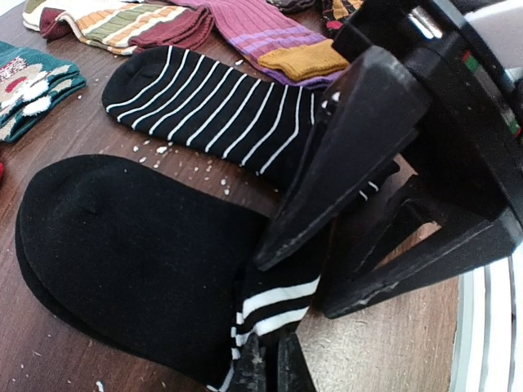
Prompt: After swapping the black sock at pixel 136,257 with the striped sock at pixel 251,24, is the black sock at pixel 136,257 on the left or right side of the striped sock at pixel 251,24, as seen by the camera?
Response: Right.

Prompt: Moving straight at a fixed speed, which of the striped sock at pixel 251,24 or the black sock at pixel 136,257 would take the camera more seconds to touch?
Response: The striped sock.

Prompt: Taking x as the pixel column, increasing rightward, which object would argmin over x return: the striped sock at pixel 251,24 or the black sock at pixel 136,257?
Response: The black sock.

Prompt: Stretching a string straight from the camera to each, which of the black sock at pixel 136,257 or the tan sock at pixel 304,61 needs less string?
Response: The black sock.

